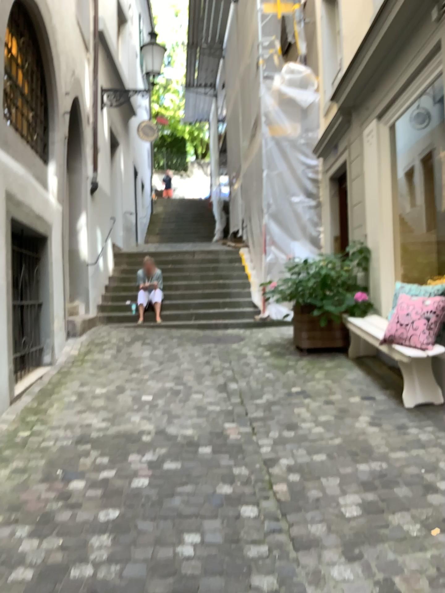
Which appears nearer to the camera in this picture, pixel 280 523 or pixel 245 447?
pixel 280 523

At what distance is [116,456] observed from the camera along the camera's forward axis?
3033mm

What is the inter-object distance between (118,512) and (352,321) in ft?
9.49

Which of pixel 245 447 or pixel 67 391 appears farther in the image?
pixel 67 391

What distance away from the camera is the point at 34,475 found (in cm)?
280

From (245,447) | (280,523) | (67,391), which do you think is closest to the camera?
(280,523)

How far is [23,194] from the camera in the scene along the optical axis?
4348mm

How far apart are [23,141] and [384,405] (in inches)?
147

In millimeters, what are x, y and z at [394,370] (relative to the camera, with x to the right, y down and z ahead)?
(1502, 668, 4391)

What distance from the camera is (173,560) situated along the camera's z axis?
6.68 feet

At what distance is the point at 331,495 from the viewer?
251 centimetres

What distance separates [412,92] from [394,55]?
371 mm

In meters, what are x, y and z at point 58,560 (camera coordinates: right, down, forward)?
(-0.68, 1.09, 2.04)

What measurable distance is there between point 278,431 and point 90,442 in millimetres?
1249

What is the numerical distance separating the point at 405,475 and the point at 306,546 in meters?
0.81

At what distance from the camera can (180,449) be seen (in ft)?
10.3

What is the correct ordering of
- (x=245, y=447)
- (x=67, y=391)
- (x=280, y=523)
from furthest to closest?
1. (x=67, y=391)
2. (x=245, y=447)
3. (x=280, y=523)

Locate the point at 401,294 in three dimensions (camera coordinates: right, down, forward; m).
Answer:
(1.40, 0.00, 3.94)

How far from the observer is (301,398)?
404 centimetres

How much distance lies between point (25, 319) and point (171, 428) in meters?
1.94

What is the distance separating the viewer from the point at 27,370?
4543 millimetres

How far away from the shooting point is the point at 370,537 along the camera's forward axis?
2.16m
